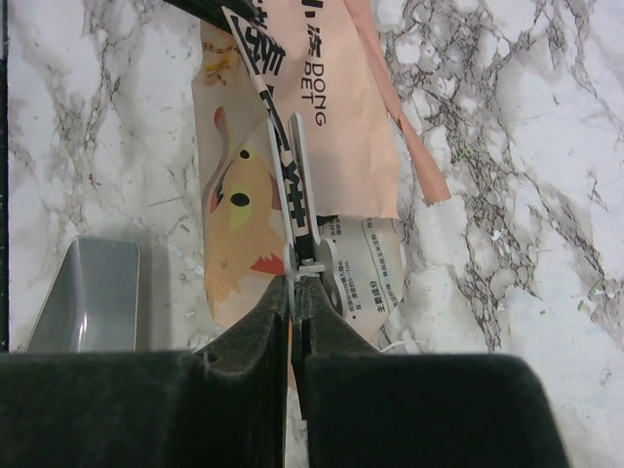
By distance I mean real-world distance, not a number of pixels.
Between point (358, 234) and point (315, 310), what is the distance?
110 mm

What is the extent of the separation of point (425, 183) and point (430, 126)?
0.050 metres

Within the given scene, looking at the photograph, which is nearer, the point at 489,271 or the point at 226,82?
the point at 226,82

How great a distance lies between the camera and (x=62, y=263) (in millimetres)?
279

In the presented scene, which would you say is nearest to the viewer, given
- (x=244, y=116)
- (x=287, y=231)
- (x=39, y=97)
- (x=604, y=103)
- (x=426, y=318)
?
(x=287, y=231)

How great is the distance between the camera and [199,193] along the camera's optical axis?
317mm

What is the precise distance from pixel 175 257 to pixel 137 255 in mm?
33

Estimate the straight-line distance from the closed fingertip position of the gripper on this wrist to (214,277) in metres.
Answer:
0.077

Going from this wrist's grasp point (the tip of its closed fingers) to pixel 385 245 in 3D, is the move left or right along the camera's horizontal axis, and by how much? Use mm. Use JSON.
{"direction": "right", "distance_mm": 48}

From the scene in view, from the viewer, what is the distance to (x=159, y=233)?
1.026 feet

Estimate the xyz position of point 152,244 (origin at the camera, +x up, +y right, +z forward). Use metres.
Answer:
(-0.007, -0.131, 0.312)

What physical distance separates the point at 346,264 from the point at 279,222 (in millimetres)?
42

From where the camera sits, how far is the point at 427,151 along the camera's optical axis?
313 mm

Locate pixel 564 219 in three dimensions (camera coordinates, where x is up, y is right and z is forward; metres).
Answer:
(0.013, 0.197, 0.299)

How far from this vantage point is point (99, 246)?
0.283m

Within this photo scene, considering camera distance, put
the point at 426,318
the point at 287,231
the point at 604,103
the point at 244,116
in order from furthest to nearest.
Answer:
the point at 604,103, the point at 426,318, the point at 244,116, the point at 287,231

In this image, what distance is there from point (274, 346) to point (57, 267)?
306 mm

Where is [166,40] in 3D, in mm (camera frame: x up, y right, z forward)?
(175, -133, 342)

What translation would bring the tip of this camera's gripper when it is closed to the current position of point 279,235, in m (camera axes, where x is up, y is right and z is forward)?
(0.018, -0.011, 0.045)

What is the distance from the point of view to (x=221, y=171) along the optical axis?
22.5 centimetres

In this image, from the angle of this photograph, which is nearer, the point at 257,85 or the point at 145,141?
the point at 257,85

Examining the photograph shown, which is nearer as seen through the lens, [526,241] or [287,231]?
[287,231]

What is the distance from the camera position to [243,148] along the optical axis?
0.205 m

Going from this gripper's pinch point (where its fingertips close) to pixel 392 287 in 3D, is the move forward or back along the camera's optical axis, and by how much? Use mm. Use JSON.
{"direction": "forward", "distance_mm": 68}

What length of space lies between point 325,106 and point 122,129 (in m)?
0.219

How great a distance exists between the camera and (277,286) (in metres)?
0.129

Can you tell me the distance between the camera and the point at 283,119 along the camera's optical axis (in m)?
0.181
